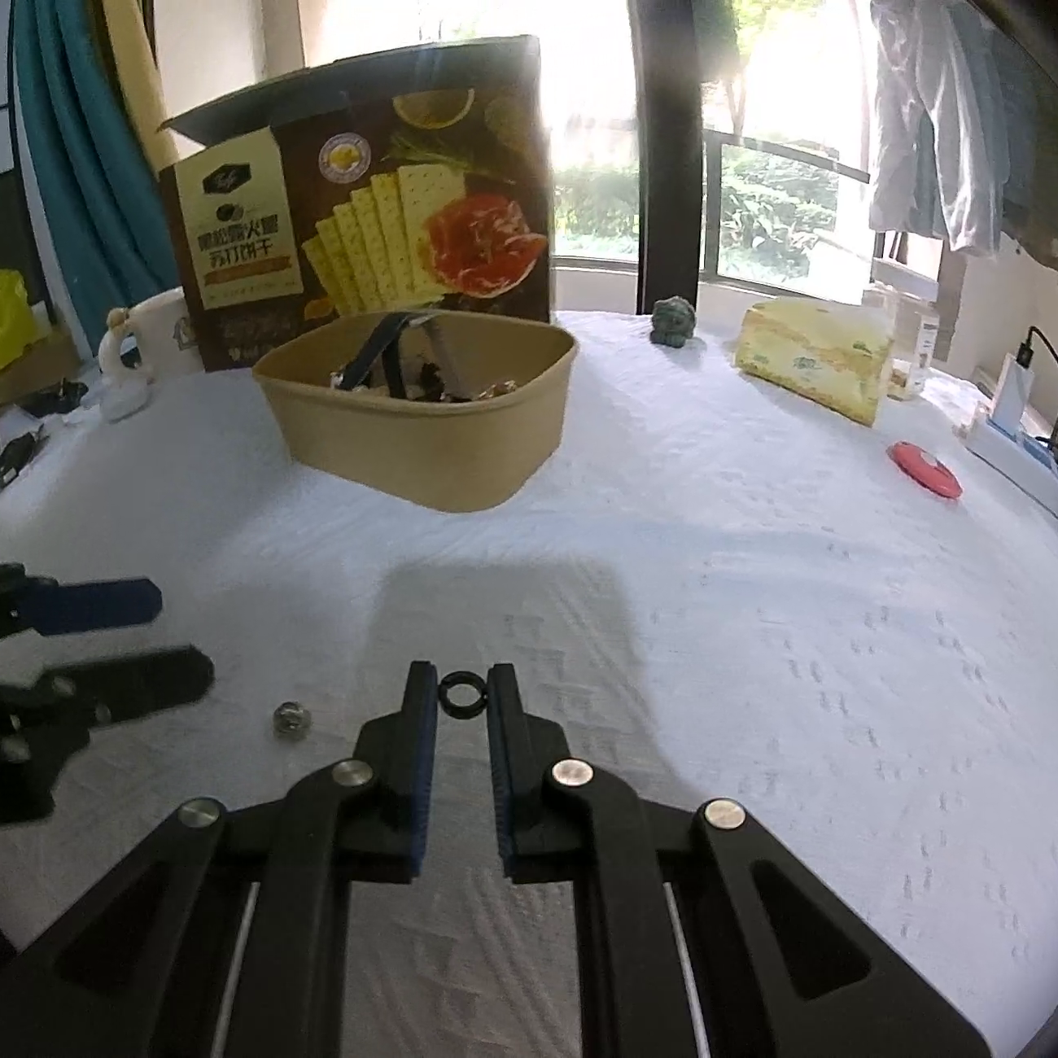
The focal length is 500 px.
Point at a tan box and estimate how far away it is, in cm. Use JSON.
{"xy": [426, 424], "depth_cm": 19.3}
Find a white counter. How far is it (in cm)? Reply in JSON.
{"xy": [776, 619], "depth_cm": 15.8}
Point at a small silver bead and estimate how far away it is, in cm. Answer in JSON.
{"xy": [292, 719], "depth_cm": 14.7}
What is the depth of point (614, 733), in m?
0.14
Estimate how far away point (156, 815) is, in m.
0.12
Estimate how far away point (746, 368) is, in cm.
31.8
